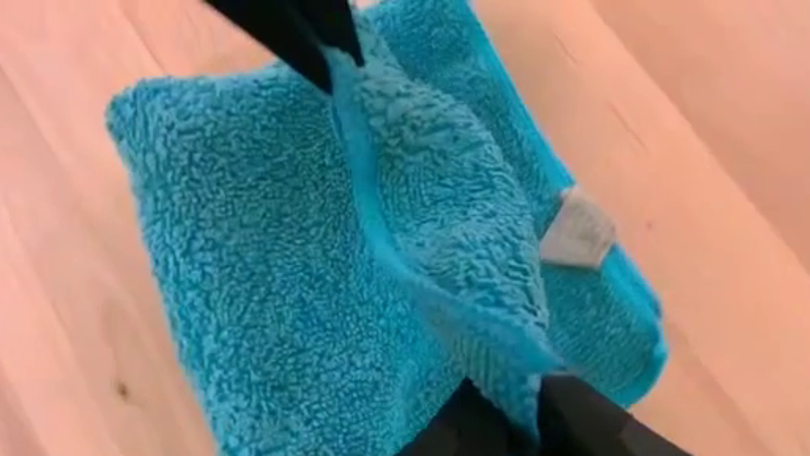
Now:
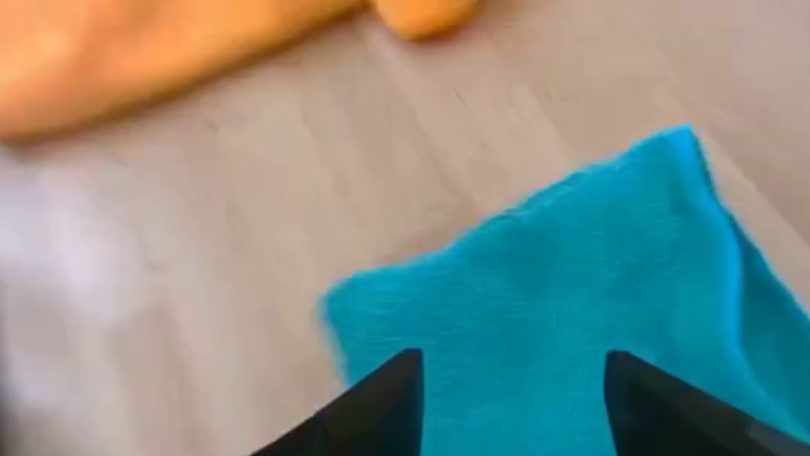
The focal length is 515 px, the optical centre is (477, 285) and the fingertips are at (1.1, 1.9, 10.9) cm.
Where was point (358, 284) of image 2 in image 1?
[148, 92]
